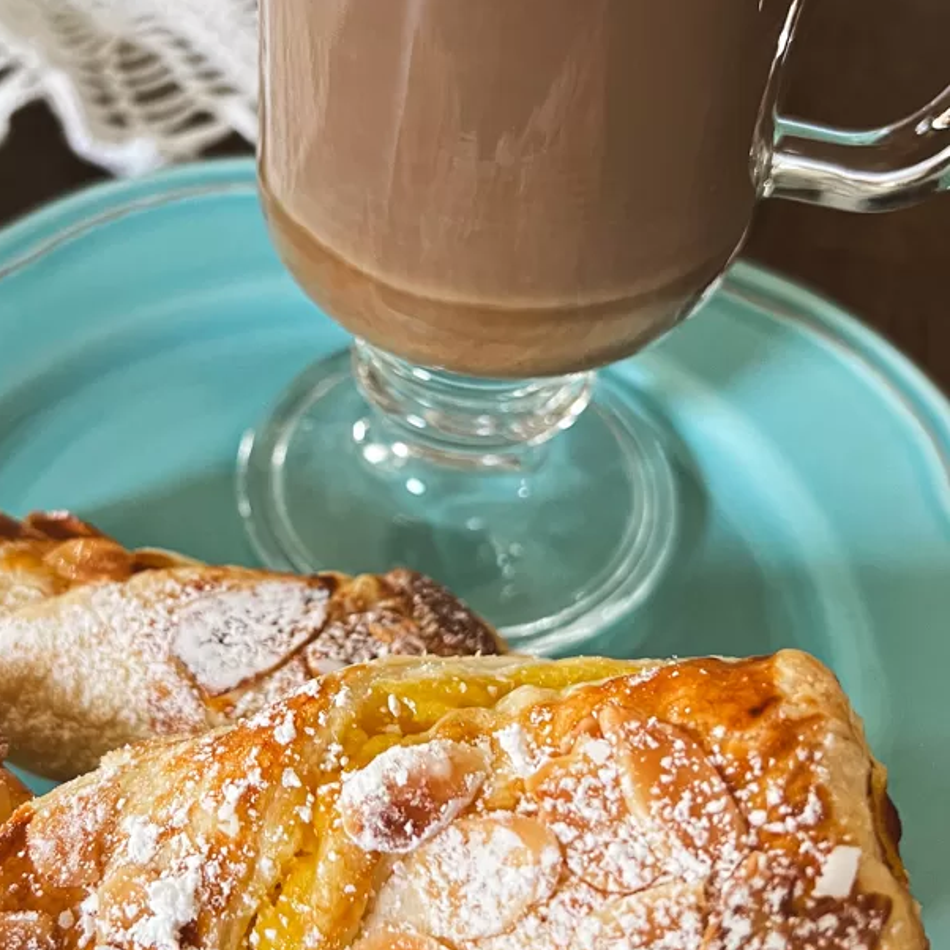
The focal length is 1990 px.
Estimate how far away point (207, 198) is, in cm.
35.6
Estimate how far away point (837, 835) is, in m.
0.21
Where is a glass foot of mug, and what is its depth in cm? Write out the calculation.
Position in the image: (467, 489)
Edge pixels: (240, 445), (673, 531)
Size in pixels = √((673 - 240)² + (531 - 445)²) = 441 px
Real size ≈ 7.4 cm
Distance from the camera = focal length · real size / size in pixels = 1990 · 7.4 / 441 = 33.4 cm
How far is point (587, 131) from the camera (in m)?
0.26
